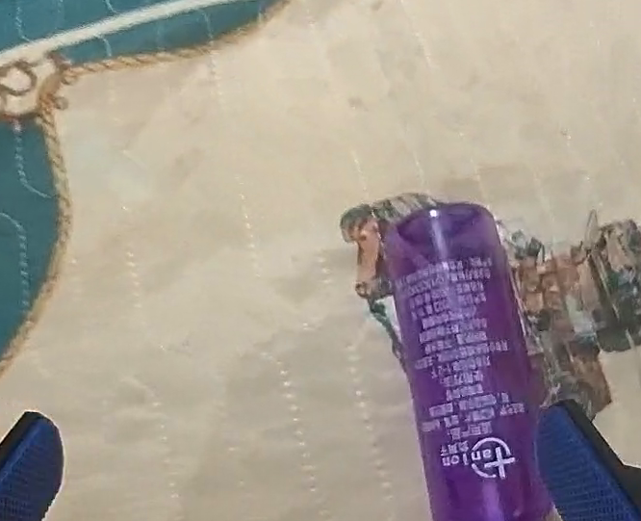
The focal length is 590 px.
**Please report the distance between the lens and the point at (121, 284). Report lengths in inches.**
6.9 inches

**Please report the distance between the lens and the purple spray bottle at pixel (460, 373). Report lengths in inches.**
5.5 inches

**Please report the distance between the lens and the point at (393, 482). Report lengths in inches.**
6.1 inches

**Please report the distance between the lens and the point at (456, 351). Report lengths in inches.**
5.5 inches

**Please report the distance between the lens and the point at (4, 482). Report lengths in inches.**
3.2 inches

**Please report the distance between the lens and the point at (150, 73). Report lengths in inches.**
7.9 inches

